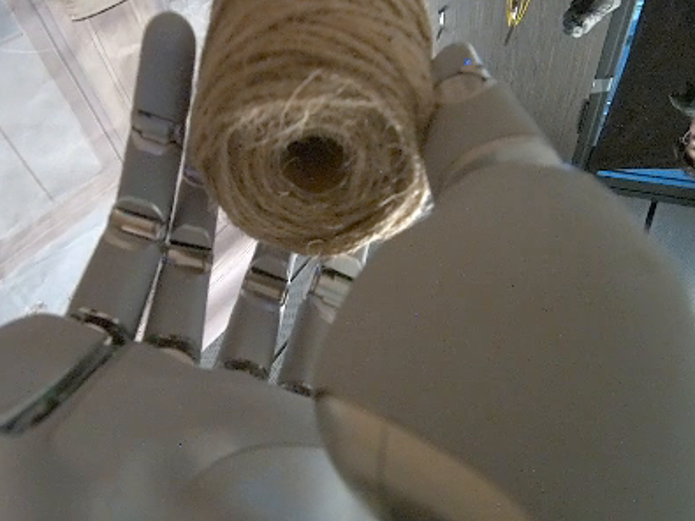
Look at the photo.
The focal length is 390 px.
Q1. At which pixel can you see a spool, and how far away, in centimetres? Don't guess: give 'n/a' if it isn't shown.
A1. (310, 88), 8.3 centimeters

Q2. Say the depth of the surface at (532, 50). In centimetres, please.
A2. 185.9

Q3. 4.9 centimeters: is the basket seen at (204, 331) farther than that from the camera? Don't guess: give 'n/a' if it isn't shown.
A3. n/a

